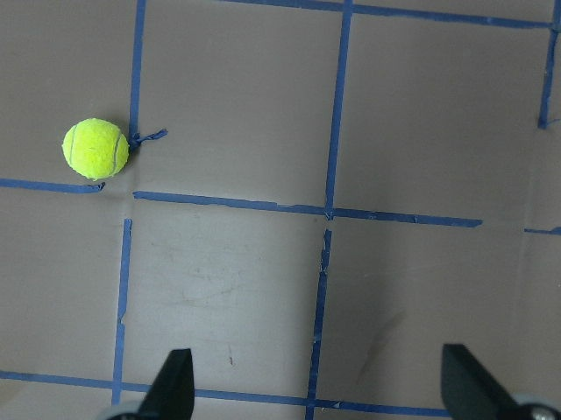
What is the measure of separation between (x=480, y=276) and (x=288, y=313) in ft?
0.779

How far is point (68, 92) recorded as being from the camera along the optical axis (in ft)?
1.567

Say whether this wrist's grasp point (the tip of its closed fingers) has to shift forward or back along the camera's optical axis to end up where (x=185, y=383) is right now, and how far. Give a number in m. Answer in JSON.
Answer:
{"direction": "back", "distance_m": 0.026}

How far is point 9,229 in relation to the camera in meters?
0.489

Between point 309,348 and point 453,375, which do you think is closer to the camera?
point 453,375

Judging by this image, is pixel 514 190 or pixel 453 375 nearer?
pixel 453 375

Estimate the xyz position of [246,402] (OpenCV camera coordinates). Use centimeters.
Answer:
(-4.7, 24.0, 50.3)

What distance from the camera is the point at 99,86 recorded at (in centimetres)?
47.7

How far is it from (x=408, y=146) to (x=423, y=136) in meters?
0.022

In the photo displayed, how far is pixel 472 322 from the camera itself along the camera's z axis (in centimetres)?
49.6

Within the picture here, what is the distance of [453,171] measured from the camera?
48.4 cm

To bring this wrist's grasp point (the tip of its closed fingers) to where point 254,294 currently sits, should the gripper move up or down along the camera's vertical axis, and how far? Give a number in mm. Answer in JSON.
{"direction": "down", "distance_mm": 46}

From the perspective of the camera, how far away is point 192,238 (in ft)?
1.605

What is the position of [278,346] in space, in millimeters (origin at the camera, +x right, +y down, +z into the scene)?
(-7, 170, 498)

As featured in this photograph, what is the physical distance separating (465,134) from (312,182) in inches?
7.50

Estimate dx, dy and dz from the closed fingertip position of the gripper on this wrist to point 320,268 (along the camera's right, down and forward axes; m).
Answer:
(0.032, 0.013, 0.331)

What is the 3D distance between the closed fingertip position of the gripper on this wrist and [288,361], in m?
0.363

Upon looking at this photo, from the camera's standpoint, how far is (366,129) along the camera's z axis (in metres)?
0.481

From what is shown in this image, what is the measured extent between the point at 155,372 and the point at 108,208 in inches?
8.27

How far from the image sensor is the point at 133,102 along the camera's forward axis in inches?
18.83

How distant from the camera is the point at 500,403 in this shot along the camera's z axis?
11.0cm

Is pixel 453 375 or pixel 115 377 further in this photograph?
pixel 115 377

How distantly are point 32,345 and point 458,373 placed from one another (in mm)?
533

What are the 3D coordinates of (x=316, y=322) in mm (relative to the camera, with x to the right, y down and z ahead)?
(39, 139, 496)

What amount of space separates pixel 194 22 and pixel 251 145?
0.157 meters
